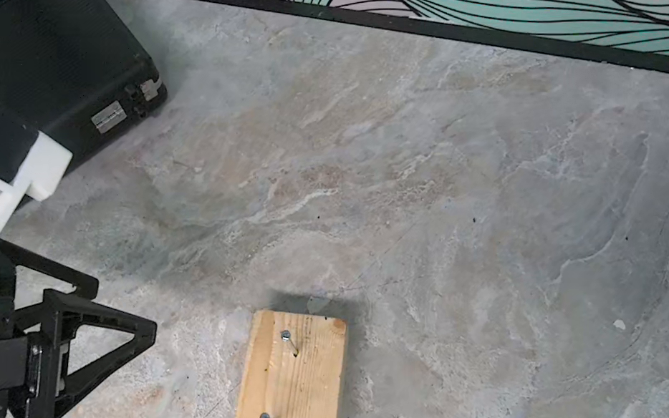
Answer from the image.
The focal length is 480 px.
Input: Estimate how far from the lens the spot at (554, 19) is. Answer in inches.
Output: 22.5 inches
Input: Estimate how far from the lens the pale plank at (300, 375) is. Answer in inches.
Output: 14.3 inches
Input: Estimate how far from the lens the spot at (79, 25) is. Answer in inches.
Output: 20.7 inches
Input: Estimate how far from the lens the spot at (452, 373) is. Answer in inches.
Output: 15.9 inches
